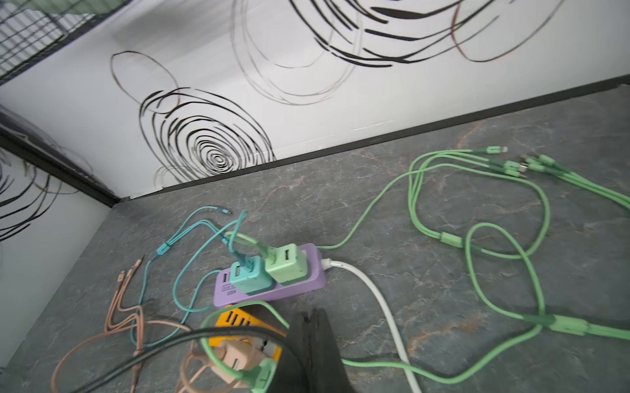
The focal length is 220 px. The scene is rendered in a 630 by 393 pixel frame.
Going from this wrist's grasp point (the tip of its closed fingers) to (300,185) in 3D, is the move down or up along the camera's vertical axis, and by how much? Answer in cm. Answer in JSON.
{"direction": "up", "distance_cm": 6.6}

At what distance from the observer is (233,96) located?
41.8 centimetres

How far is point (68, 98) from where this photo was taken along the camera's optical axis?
0.464 meters

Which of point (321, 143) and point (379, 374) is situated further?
point (321, 143)

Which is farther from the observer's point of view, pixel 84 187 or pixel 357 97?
pixel 84 187

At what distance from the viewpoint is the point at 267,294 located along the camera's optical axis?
0.940 feet

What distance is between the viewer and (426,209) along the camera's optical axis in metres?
0.298

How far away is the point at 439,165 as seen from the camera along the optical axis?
319 millimetres

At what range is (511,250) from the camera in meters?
0.239

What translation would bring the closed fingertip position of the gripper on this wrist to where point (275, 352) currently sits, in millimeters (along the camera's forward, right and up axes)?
(164, -37, -124)

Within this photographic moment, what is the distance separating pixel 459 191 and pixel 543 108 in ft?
0.578

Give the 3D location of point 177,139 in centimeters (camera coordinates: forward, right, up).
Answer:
(51.7, -30.6, 12.1)

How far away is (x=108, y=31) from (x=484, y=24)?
56.3 cm

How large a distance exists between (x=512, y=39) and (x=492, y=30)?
0.032 m

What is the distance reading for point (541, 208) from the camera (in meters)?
0.249

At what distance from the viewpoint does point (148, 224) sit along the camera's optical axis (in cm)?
53.1

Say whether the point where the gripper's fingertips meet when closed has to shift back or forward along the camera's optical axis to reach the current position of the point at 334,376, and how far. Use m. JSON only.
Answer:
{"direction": "back", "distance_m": 0.035}

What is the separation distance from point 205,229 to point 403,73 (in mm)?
446

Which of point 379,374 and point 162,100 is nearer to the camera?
point 379,374

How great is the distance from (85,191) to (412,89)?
34.66 inches

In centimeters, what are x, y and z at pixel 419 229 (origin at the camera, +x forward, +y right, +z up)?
(28.2, 14.3, -4.2)

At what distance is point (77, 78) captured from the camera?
1.400 feet

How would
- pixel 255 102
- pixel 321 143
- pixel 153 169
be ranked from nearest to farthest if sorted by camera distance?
pixel 255 102 < pixel 321 143 < pixel 153 169

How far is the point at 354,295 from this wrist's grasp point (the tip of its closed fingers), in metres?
0.199

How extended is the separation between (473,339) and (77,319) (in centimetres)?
66.7

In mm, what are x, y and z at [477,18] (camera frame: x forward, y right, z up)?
(289, 223, 217)

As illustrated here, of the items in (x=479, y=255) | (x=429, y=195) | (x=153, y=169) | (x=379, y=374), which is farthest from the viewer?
(x=153, y=169)
